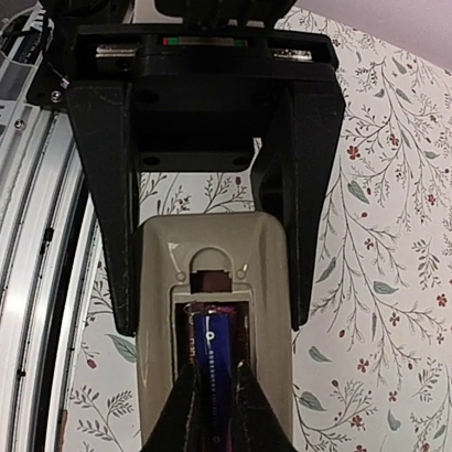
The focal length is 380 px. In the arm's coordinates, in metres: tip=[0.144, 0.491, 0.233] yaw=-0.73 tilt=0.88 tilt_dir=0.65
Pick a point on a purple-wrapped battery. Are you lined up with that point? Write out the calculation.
Purple-wrapped battery: pixel (212, 333)
Spot straight below the gripper: (215, 377)
Error right in the picture ≈ -0.001 m
Error up in the picture ≈ 0.012 m
Picture right, in the arm's axes = (cos(yaw), sin(yaw)) = (cos(-0.73), sin(-0.73)) = (0.745, -0.667)
Picture up, in the arm's axes = (-sin(yaw), cos(yaw)) = (0.667, 0.745)
Move = error right × picture right + error up × picture up = -0.001 × (0.745, -0.667) + 0.012 × (0.667, 0.745) = (0.007, 0.010) m
Goal = tip + move = (0.144, 0.491) + (0.007, 0.010) = (0.151, 0.501) m
Length of the move = √(0.007² + 0.010²) = 0.012 m
Lined up (within 0.02 m)? 0.012 < 0.02, so yes
